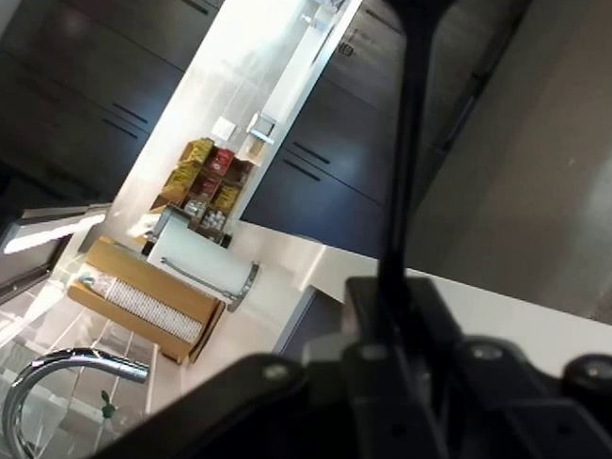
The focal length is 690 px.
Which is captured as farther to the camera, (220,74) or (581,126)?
(220,74)

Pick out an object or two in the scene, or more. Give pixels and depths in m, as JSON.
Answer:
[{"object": "black spoon", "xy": [412, 103], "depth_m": 0.144}]

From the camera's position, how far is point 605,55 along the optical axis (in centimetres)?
302.4

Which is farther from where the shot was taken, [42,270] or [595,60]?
[595,60]

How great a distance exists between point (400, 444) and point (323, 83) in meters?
3.85

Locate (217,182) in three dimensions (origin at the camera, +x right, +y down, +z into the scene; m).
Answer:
(-0.492, -0.256, 3.801)

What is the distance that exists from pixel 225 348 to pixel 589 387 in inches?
73.02

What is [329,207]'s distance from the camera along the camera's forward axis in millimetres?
3793

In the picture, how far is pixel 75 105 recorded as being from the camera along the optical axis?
13.076 ft

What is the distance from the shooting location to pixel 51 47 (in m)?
4.00

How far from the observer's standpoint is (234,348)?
1.78m

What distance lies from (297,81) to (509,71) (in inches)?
46.43

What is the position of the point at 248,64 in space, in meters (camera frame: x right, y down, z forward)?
(-0.350, -0.992, 4.182)

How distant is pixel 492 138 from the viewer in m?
3.67

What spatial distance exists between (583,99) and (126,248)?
1999 millimetres

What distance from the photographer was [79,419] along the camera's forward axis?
1.49 metres

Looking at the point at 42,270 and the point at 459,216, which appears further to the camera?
the point at 459,216

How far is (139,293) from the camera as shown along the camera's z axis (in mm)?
2240
